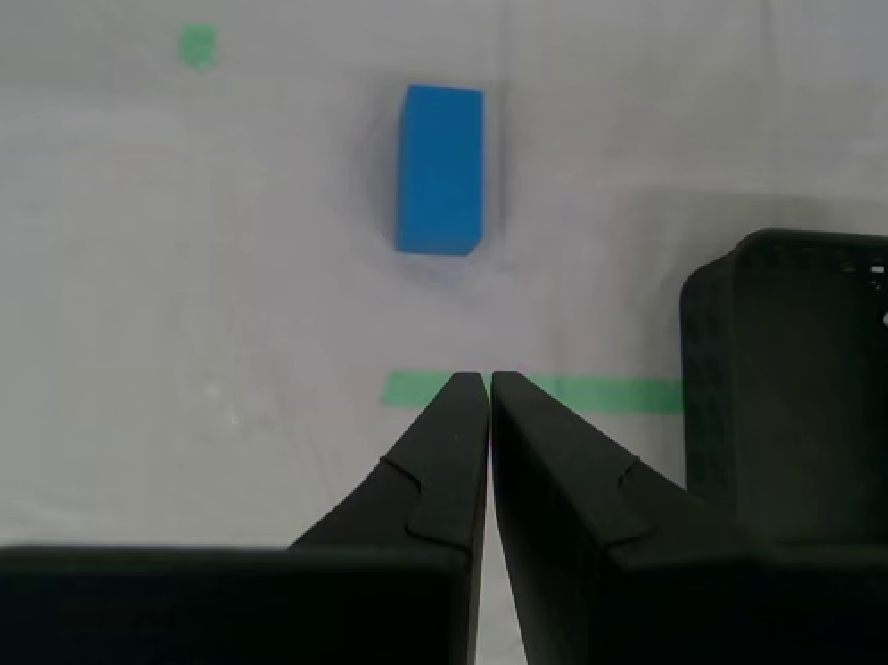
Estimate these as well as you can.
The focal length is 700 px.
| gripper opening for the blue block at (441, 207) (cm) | 4.3 |
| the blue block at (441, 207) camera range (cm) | 34.4 |
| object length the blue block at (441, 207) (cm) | 8.4 |
